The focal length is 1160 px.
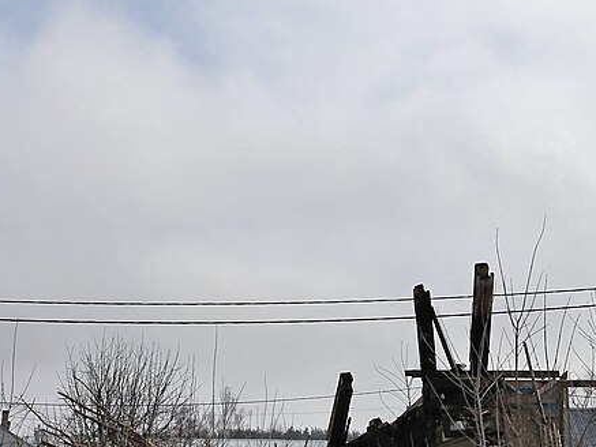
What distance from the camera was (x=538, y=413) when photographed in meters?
11.1

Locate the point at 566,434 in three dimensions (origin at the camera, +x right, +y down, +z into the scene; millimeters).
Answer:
(2902, 2308, 12852)

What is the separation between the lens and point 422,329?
15.9 meters

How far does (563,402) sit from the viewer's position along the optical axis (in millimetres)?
11981

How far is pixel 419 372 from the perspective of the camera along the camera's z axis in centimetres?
1531

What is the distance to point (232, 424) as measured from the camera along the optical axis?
21258mm

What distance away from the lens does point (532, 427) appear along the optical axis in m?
12.5

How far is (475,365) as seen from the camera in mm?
13254

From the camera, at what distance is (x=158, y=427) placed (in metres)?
21.0

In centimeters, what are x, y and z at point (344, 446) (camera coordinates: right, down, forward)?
(66, 327, 1694)

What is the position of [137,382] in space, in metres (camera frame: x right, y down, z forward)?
(-2.98, 2.95, 21.16)

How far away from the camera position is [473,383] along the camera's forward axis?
1267 centimetres
